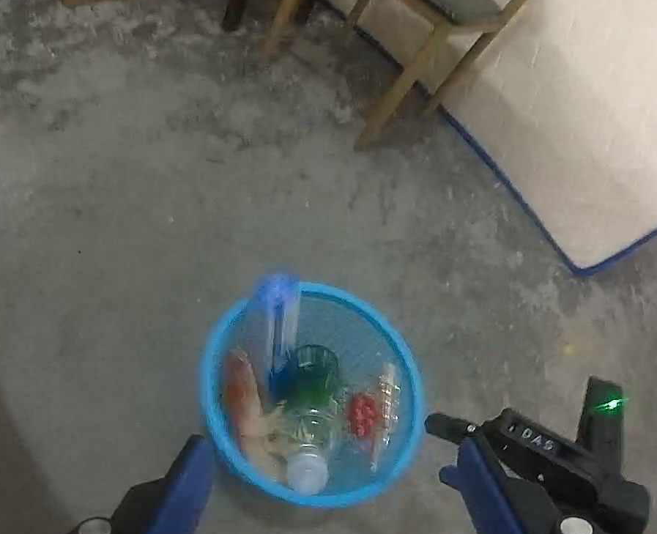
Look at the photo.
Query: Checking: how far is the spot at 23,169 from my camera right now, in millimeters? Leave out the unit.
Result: 690
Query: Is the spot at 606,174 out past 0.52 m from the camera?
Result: Yes.
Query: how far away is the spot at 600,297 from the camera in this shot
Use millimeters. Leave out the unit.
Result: 1228
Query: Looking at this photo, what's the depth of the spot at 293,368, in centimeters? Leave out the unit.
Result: 50.2
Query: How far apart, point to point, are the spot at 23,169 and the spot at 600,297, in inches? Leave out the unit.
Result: 60.1
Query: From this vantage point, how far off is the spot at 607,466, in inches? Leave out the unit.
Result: 9.3
